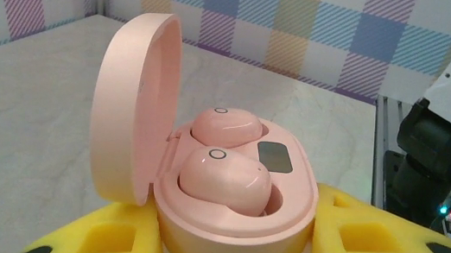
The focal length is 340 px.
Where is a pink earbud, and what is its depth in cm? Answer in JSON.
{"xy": [217, 174], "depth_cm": 7.2}
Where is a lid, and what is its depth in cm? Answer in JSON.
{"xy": [134, 105], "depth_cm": 5.6}
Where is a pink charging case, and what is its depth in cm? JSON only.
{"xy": [231, 248], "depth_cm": 6.4}
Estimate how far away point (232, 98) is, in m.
0.62
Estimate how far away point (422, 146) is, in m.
0.39
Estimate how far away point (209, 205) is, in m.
0.07
